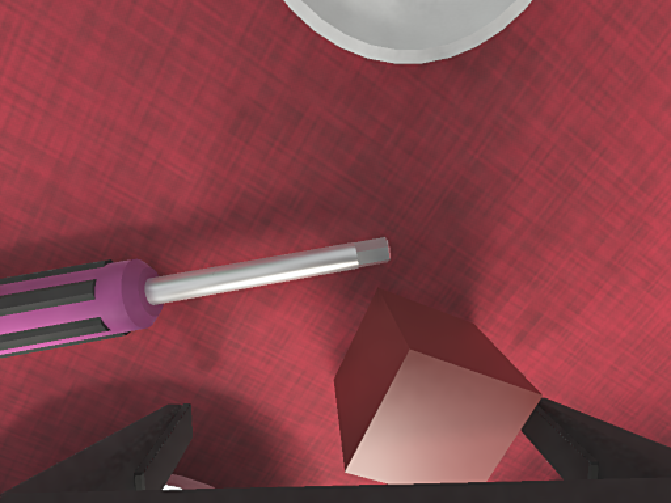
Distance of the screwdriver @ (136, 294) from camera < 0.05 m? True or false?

False

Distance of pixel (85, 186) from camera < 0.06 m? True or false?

False

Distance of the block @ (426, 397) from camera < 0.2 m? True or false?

True

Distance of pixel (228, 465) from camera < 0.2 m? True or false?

True

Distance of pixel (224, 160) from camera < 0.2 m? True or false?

True

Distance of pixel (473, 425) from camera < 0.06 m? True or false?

False

